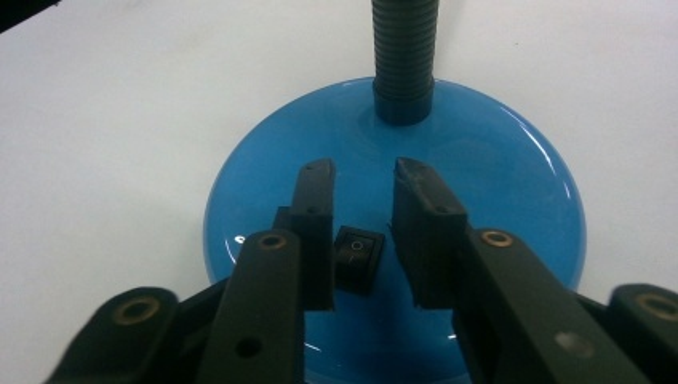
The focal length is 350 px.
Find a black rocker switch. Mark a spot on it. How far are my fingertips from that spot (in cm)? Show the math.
Where the fingertips would meet: pixel (365, 212), depth ≈ 11.2 cm
Black rocker switch: pixel (358, 244), depth ≈ 10.9 cm
Forward = object depth - fingertip depth = 10.9 - 11.2 = -0.3 cm
Right of the fingertips ≈ -0.2 cm
Down from the fingertips ≈ 1.0 cm
Straight-line distance = √(forward² + right² + down²) = √((-0.3)² + (-0.2)² + 1.0²) = 1.1 cm
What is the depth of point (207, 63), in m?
0.238
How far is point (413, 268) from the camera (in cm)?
8.1
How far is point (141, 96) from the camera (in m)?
0.222
